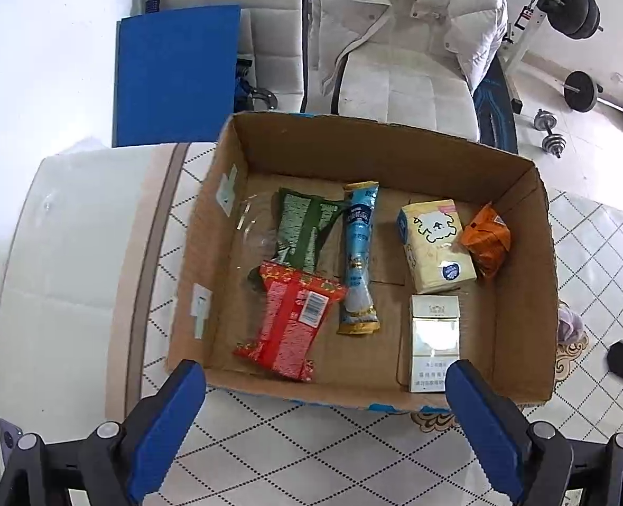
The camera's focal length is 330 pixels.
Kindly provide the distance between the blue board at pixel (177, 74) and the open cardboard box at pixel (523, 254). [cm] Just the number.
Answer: 77.3
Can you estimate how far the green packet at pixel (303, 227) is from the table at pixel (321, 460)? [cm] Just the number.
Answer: 25.5
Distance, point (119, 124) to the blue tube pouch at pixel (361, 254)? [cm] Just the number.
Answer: 70.0
